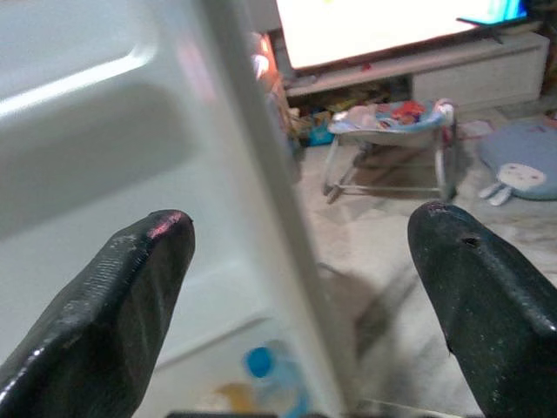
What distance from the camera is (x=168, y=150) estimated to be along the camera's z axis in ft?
0.766

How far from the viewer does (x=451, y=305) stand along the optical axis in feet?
0.260

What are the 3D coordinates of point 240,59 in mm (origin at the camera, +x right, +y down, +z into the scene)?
(-21, -79, 186)

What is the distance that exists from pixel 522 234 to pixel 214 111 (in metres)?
1.164

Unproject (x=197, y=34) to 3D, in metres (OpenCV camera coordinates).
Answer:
(-0.038, -0.081, 0.163)

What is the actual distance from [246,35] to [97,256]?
0.163m

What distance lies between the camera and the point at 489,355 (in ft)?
0.217

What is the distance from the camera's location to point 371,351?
89.0 cm

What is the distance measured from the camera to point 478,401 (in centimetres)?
7.3

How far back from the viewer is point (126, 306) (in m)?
0.063

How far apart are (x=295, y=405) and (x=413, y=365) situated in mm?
573

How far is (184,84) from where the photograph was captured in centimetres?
18.7

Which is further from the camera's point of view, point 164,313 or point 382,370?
point 382,370

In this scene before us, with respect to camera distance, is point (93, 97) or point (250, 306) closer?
point (93, 97)

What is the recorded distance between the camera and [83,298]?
0.194ft

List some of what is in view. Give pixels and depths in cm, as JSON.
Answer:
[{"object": "blue cap", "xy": [262, 370], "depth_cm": 37.2}]

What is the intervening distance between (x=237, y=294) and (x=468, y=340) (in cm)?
24.5
